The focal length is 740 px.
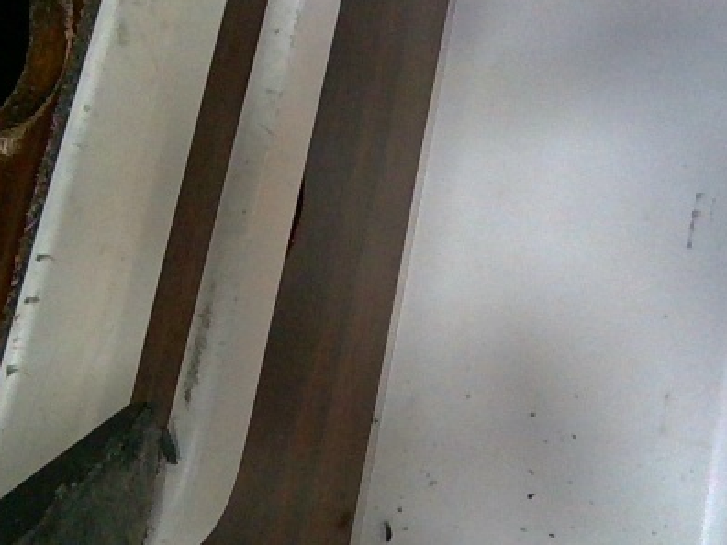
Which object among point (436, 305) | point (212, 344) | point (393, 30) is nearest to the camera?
point (212, 344)

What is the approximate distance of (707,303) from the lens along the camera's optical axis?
238 mm

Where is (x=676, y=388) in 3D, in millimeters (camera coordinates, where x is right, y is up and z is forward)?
(103, -38, 236)

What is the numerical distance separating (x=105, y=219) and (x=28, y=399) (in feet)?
0.10

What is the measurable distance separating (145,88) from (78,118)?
15 millimetres

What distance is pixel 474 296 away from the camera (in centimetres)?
26.6

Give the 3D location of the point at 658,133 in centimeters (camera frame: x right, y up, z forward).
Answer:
(10.4, 4.9, 25.7)

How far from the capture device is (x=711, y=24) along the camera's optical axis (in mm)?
260

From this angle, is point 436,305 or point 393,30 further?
point 436,305

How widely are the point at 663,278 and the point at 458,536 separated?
0.371 feet

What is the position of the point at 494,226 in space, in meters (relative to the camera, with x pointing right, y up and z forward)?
(0.048, 0.017, 0.270)

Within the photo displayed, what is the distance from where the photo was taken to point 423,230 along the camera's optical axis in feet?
0.91

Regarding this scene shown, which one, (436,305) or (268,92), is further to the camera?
(436,305)

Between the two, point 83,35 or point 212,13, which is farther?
point 212,13

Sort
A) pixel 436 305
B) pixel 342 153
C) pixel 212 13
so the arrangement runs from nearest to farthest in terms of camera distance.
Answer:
pixel 212 13, pixel 342 153, pixel 436 305

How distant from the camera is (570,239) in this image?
25.9 centimetres

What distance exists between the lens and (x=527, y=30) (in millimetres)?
283

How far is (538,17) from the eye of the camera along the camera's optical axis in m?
0.28

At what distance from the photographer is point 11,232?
114 mm

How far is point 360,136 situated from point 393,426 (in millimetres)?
106

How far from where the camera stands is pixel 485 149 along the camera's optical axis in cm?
27.8

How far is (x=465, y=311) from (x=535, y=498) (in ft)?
0.23
